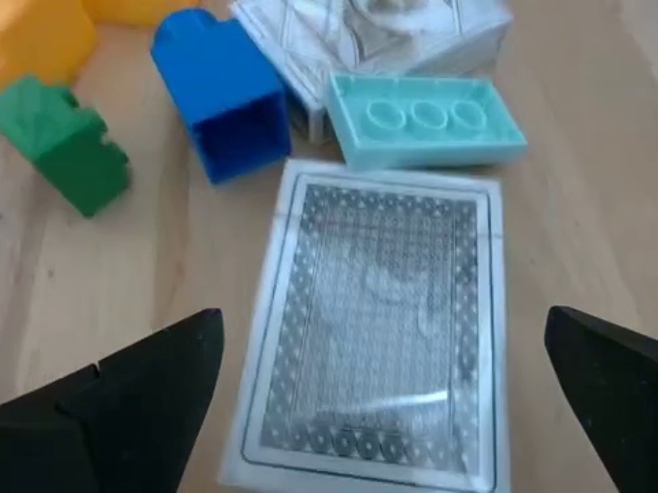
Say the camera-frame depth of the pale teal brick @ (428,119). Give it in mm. 150 mm
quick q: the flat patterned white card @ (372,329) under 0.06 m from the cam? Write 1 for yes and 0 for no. 0
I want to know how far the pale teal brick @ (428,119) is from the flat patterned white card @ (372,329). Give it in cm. 7.6 cm
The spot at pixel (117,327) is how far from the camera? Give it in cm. 13.5 cm
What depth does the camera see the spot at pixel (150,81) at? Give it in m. 0.180 m
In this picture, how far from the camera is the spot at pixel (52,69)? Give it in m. 0.172 m
